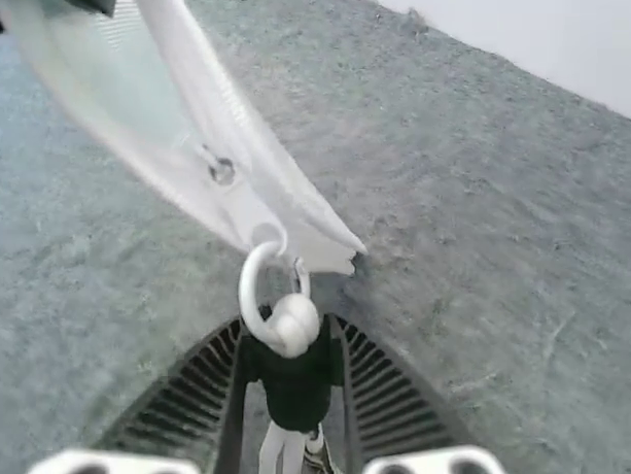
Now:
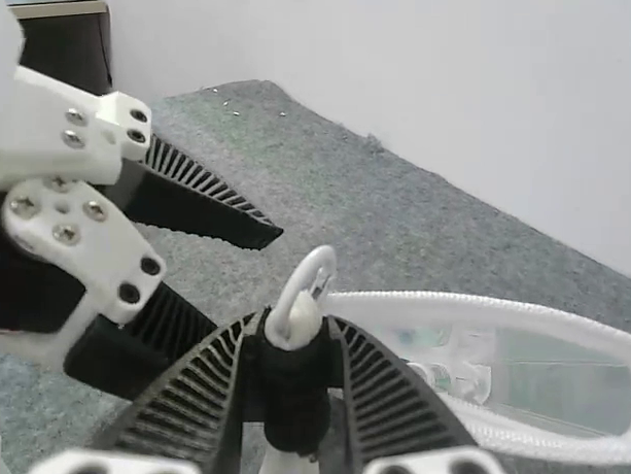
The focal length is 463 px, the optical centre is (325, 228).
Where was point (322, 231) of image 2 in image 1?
[357, 142]
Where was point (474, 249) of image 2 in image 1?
[551, 152]
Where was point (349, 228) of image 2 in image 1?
[390, 135]
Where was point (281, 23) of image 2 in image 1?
out of view
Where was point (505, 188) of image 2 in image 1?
[591, 66]
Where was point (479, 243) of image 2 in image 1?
[557, 143]
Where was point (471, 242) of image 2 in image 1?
[548, 143]
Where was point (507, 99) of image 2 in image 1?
out of view
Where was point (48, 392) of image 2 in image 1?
[42, 366]
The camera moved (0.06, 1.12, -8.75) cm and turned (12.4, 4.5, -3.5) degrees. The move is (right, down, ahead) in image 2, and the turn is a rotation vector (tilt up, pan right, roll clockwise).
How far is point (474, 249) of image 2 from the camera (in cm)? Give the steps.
In image 1: (551, 152)
Lens distortion: small
Without the rotation = (551, 152) rotated by (-12.4, -4.5, 3.5) degrees = (507, 266)
Disparity in x = 507 - 474 = 33 px
Pixels from centre = 507 - 325 = 182 px
Depth = (focal length * move right - pixels from centre * move ahead) / disparity = (463 * 0.06 - 182 * (-8.75)) / 33 = (27.78 - (-1592.5)) / 33 = 1620.28 / 33 = 49.1 cm
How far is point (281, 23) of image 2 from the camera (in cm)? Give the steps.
In image 1: out of view, so can't triangulate
Depth by eye: about 74.9 cm
